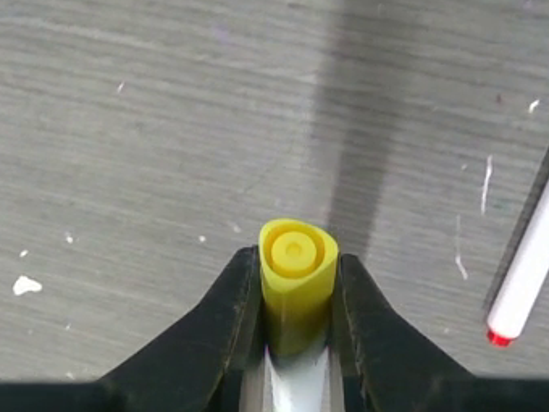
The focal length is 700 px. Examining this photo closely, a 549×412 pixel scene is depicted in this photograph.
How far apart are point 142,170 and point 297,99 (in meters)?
0.053

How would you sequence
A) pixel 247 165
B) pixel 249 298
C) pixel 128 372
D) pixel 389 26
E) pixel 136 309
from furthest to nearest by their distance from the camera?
pixel 136 309 → pixel 247 165 → pixel 389 26 → pixel 249 298 → pixel 128 372

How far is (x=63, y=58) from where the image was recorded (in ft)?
0.654

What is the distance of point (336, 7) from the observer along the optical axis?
0.176 metres

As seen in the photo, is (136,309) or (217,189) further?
(136,309)

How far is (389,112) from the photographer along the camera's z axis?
0.185 m

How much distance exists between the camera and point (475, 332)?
207 millimetres

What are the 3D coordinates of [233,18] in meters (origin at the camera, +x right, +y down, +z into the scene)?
(-0.011, -0.049, 0.183)

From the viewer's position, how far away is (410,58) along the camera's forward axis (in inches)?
6.97

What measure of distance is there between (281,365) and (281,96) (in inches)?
3.41

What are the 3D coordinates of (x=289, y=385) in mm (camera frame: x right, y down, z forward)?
(3, 33, 130)

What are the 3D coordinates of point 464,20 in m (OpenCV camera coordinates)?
(0.047, -0.046, 0.170)

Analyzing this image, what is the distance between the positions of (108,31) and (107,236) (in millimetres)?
65

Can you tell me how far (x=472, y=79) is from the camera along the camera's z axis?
0.577 feet

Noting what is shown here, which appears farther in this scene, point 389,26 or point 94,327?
point 94,327

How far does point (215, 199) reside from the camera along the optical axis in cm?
20.8

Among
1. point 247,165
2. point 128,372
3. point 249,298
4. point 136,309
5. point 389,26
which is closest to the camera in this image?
point 128,372

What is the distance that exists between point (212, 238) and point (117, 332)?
53 millimetres

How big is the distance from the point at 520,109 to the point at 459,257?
4.6cm

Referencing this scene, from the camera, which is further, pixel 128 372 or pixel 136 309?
pixel 136 309

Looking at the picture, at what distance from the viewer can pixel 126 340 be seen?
23.8cm

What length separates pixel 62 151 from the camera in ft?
0.697

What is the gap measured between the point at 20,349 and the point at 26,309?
0.060ft
